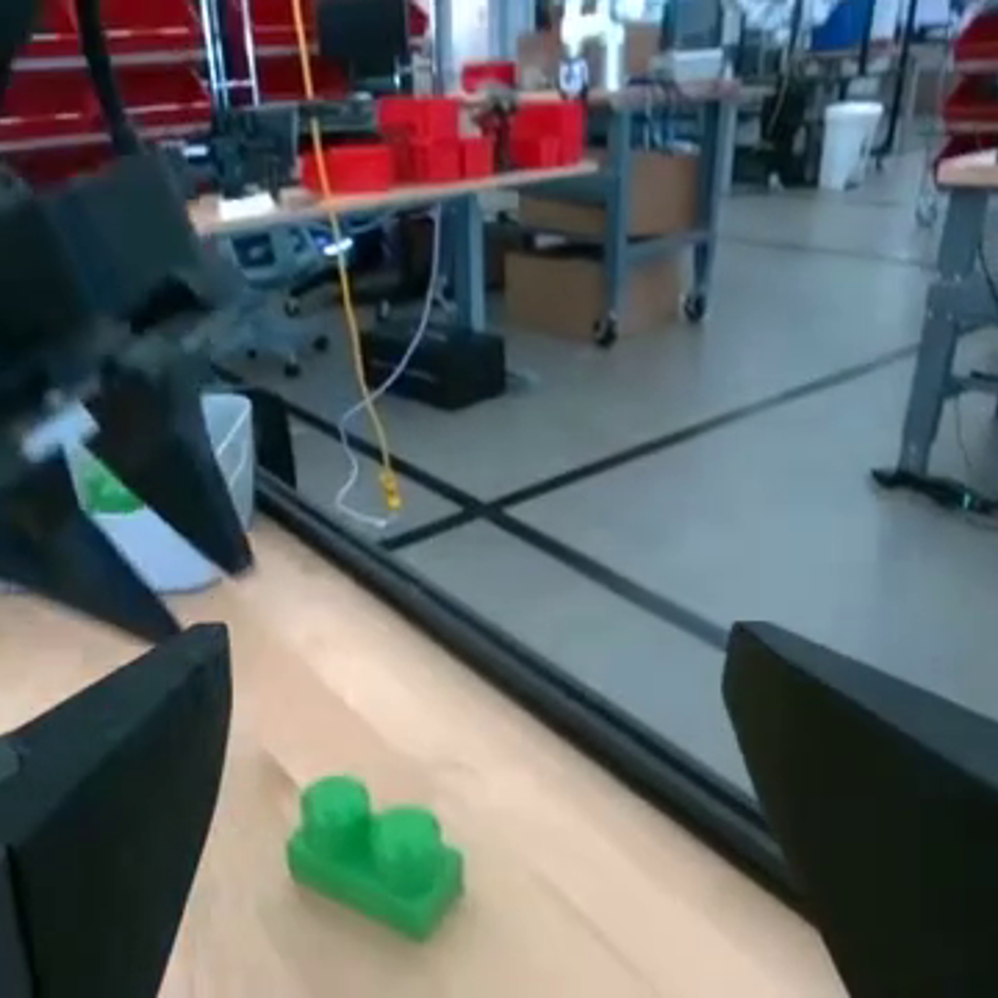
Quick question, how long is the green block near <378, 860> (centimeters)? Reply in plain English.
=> Best guess, 6.3 cm.
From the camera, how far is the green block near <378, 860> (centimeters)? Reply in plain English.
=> The green block near <378, 860> sits about 32.2 cm away.
